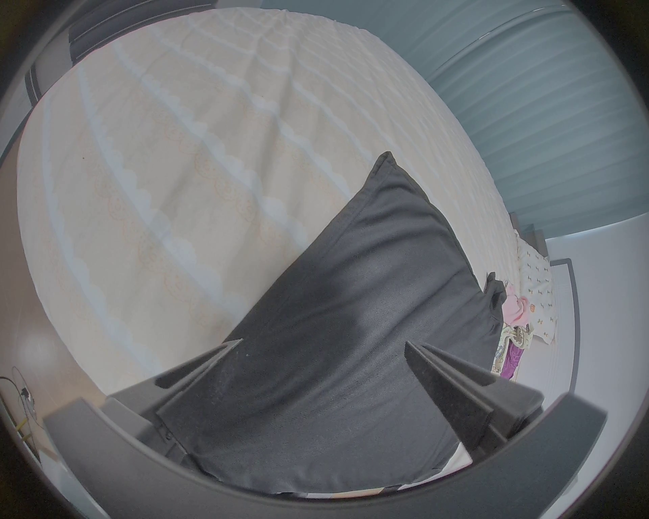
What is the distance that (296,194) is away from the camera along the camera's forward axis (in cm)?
15.2

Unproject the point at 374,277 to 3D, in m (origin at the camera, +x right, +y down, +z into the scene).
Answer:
(0.051, 0.019, 0.175)

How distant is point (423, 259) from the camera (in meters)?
0.217

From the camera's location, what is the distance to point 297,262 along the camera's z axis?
0.142 meters

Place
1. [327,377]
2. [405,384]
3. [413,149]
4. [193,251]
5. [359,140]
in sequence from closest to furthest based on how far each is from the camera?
[193,251]
[327,377]
[405,384]
[359,140]
[413,149]

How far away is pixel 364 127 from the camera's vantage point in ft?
0.703

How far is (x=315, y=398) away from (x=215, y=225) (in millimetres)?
163

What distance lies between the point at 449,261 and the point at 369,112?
0.907 feet

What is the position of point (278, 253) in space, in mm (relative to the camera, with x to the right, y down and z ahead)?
(-36, -4, 137)

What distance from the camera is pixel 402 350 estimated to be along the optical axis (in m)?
0.179

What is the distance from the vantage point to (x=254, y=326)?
0.119m

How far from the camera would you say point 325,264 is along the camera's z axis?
0.153 m

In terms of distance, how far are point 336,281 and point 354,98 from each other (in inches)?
11.47

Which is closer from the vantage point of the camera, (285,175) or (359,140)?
(285,175)

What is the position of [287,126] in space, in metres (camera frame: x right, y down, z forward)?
(-0.038, -0.142, 0.157)

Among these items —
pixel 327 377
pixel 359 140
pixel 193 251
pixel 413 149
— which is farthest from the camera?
pixel 413 149

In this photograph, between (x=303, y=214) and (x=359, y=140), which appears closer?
(x=303, y=214)

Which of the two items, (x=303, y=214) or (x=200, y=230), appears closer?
(x=200, y=230)

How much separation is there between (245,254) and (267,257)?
1.7 cm

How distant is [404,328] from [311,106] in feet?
0.957

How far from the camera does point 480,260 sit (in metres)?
0.348

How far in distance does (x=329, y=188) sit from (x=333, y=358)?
6.30 inches

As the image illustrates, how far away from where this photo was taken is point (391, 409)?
162 mm
